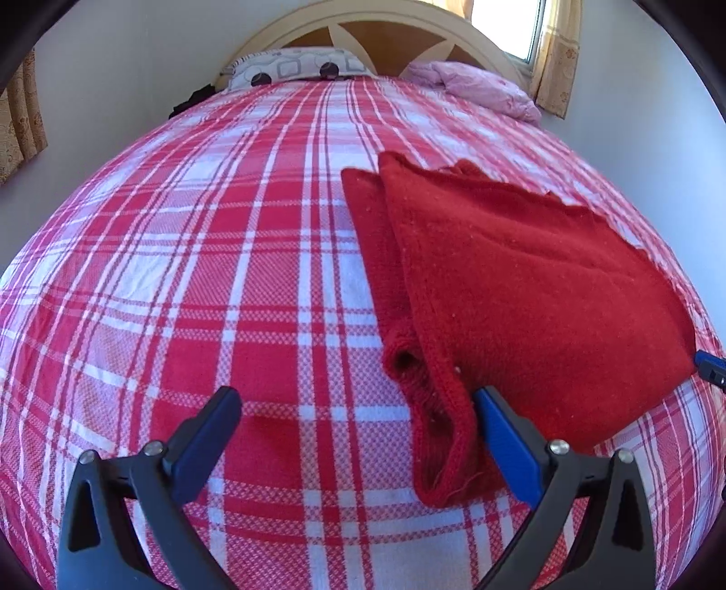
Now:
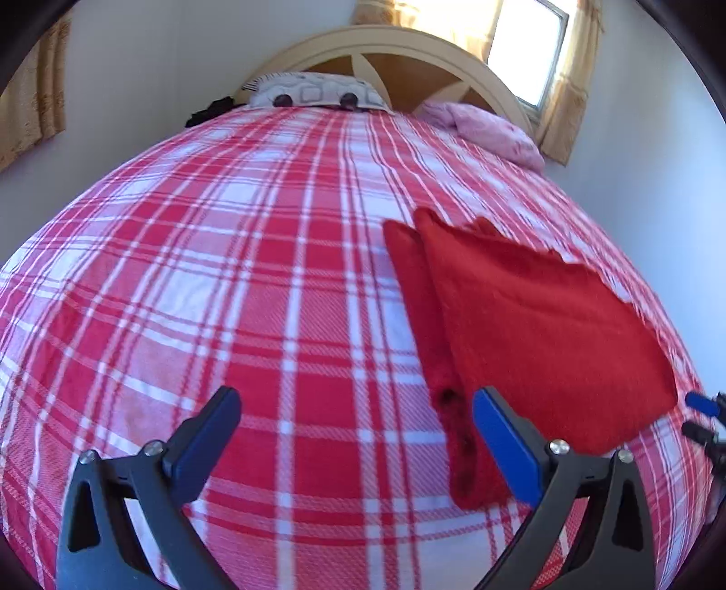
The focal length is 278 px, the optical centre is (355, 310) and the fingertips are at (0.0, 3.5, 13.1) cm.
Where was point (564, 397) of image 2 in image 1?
[569, 357]
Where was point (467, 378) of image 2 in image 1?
[428, 336]
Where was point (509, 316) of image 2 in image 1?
[492, 259]
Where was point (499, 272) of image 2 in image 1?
[481, 213]
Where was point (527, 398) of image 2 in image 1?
[516, 360]
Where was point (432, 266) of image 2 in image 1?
[391, 208]
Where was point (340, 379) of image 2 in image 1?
[282, 346]
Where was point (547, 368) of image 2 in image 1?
[546, 321]
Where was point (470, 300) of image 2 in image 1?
[439, 242]
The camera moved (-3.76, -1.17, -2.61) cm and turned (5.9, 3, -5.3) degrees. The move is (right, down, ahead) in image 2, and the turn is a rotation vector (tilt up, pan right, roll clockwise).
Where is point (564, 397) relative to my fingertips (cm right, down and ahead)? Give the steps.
Same point in image 1: (569, 357)
Lens distortion: too large to triangulate
Depth by eye: about 14.9 cm
Right of the camera: about 14.9 cm
Down from the camera: about 6.2 cm
From the fingertips = (right, down, depth) - fingertips = (14.9, 6.2, 14.9) - (0.0, 3.5, 13.1) = (14.9, 2.7, 1.8) cm
Between the fingers? no
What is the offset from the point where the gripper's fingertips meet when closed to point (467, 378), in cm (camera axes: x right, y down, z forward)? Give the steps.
Same point in image 1: (428, 336)
Lens distortion: too large to triangulate
Depth by eye: about 13.9 cm
Right of the camera: about 6.1 cm
Down from the camera: about 3.7 cm
From the fingertips = (right, down, depth) - fingertips = (6.1, 3.7, 13.9) - (0.0, 3.5, 13.1) = (6.1, 0.2, 0.8) cm
Between the fingers? no
